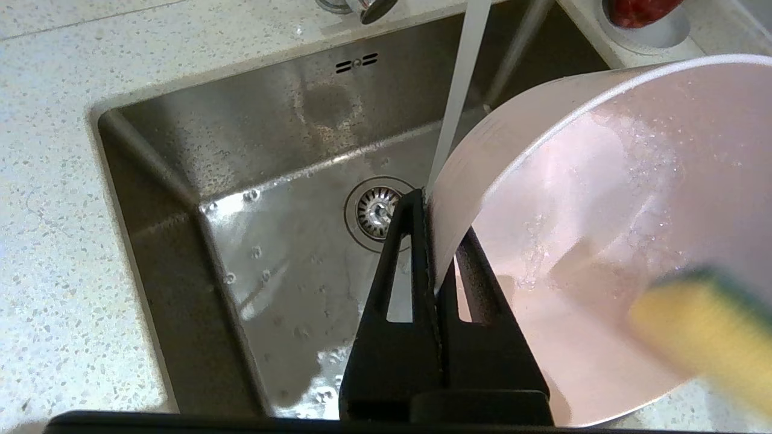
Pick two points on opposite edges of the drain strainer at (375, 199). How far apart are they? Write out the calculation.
Actual size: about 10.6 cm
Edge pixels: (355, 240), (388, 177)
Size in pixels = sqrt((388 - 355)^2 + (240 - 177)^2) = 71 px
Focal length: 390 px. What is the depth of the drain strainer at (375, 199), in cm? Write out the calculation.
Depth = focal length * actual size / size in pixels = 390 * 10.6 / 71 = 58.2 cm
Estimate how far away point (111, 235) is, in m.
0.289
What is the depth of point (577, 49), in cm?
45.3
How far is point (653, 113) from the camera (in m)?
0.141
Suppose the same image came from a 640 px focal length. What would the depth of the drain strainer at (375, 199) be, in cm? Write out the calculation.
Depth = focal length * actual size / size in pixels = 640 * 10.6 / 71 = 95.5 cm
